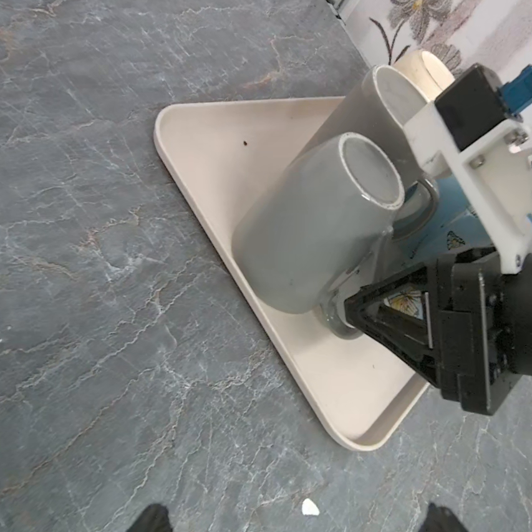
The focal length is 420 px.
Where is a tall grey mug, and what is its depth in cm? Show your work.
Location: (307, 233)
Opposite edges: (254, 291), (381, 150)
Size in pixels = sqrt((381 - 254)^2 + (291 - 150)^2) = 190 px
True size: about 11.7 cm
Depth = focal length * true size / size in pixels = 420 * 11.7 / 190 = 25.9 cm
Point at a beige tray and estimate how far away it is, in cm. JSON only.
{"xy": [227, 145], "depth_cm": 33.8}
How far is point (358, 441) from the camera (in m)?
0.28
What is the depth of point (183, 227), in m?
0.28
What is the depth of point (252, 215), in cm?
28.0
